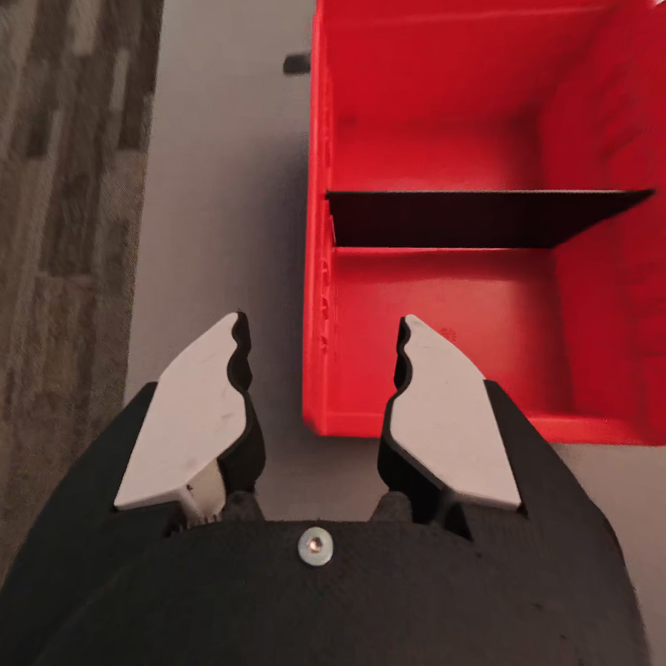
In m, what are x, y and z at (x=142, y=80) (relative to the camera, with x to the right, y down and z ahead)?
(-0.776, -1.022, 1.215)

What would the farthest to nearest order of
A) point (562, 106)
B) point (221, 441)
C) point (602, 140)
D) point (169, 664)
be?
point (562, 106) > point (602, 140) > point (221, 441) > point (169, 664)

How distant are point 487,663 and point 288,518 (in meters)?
0.221

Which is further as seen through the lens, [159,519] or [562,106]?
[562,106]

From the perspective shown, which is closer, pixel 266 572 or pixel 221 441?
pixel 266 572

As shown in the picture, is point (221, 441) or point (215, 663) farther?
point (221, 441)

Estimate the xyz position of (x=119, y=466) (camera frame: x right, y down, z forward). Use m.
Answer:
(-0.047, 0.029, 0.065)

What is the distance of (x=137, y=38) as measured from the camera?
1257 millimetres

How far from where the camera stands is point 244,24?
0.321m

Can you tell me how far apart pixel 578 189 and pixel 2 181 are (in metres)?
1.802

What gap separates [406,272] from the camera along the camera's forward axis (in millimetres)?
262

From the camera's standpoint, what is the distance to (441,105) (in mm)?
275

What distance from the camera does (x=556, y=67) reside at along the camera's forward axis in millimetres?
247

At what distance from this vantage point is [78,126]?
1.185 metres

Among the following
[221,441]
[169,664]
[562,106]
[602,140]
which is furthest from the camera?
[562,106]

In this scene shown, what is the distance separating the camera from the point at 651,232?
18.8cm

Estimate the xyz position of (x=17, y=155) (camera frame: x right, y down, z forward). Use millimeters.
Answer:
(-1251, -702, 1169)

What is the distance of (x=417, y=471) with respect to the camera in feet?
0.215

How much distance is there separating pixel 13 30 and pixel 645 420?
7.792 feet

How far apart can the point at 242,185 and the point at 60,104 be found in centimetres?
158.9

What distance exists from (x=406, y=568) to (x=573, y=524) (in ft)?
0.114

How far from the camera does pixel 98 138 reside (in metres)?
1.170

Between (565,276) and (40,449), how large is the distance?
140.6cm
